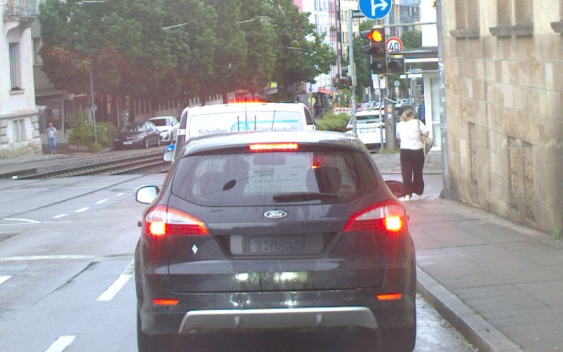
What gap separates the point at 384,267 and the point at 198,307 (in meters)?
1.15

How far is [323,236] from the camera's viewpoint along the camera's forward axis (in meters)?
11.1

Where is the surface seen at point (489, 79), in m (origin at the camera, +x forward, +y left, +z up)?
(28.10, -3.14, 1.45)

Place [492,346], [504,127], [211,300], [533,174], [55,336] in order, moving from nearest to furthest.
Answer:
1. [211,300]
2. [492,346]
3. [55,336]
4. [533,174]
5. [504,127]

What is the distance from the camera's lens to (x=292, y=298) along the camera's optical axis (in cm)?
1113

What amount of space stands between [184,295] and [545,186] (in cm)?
1261

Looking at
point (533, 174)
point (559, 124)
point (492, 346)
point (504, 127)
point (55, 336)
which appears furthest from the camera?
point (504, 127)

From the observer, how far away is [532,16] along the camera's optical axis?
23.2 meters

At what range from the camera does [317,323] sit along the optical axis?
11087mm

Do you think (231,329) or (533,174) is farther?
(533,174)

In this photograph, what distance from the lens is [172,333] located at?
11384 mm

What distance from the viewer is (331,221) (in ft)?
36.5

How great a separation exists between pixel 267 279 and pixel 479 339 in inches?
79.3

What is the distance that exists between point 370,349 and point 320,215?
3.05 ft

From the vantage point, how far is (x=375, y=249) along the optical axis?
1113 centimetres

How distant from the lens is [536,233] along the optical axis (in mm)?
21124

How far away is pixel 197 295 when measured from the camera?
36.7 ft

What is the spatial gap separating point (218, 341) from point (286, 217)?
33.3 inches

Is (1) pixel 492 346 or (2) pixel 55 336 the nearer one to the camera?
(1) pixel 492 346

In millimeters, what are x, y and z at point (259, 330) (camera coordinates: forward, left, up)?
(11856, 138, -978)

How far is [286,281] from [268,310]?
205 mm

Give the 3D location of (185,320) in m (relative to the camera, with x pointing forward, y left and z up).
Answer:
(11.20, 0.58, -0.86)
